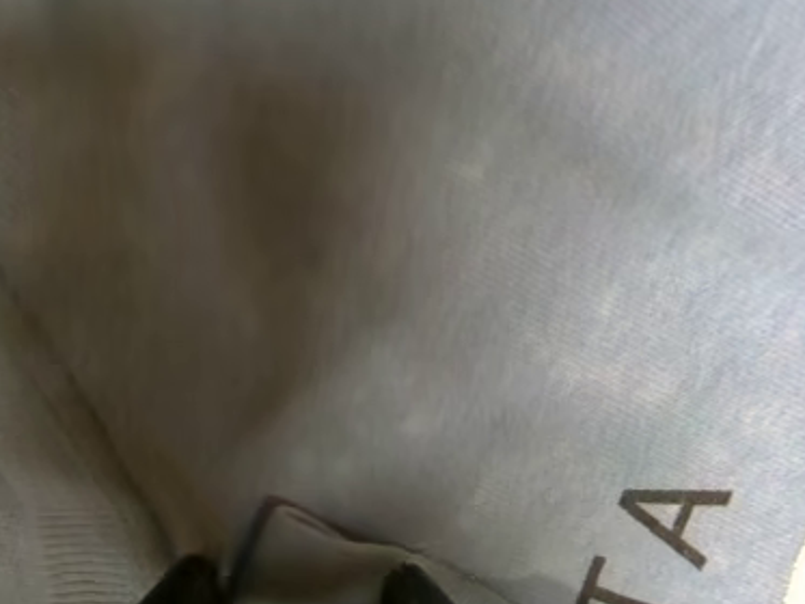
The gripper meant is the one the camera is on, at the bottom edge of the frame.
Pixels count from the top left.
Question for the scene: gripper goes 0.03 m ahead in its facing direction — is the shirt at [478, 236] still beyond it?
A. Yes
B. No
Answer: B
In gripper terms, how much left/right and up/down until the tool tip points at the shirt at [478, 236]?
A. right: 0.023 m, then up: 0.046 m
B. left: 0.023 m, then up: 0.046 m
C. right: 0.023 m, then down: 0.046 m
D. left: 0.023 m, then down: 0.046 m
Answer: A
